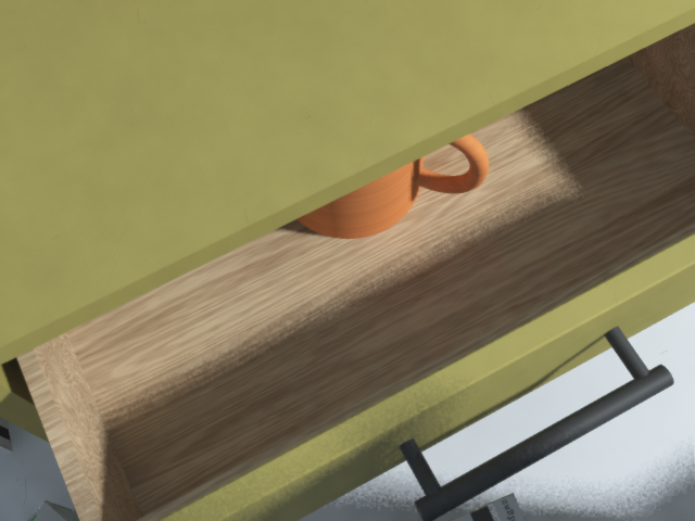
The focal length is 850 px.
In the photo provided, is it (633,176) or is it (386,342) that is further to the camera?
(633,176)

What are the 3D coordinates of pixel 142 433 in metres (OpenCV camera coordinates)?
(-0.108, 0.091, 0.450)

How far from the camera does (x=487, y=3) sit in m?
0.401

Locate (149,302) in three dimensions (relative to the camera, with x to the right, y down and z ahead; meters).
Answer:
(-0.111, 0.023, 0.479)

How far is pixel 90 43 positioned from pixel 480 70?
18.2 cm

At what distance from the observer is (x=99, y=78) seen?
15.52 inches

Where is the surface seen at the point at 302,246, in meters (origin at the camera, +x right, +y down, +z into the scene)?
(-0.026, -0.008, 0.488)

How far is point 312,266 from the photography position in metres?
0.483

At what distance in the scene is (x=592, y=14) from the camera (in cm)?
39.6

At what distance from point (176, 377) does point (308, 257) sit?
0.323 feet

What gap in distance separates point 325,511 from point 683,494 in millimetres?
236

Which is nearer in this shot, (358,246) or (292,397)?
(292,397)

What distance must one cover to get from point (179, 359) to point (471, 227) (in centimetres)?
17.9

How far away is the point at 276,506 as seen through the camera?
14.42 inches

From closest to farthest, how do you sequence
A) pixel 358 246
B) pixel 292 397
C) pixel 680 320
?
pixel 292 397, pixel 358 246, pixel 680 320

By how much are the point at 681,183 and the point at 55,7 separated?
35.1 cm

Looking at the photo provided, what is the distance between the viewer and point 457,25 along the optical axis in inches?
15.63

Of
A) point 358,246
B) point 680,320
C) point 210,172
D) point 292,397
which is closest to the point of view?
point 210,172

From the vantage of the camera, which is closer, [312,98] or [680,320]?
[312,98]

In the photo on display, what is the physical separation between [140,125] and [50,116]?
42 mm

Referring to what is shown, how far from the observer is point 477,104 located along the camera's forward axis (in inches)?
14.96

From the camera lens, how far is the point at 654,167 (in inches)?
19.59

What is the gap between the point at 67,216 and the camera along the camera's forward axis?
367mm
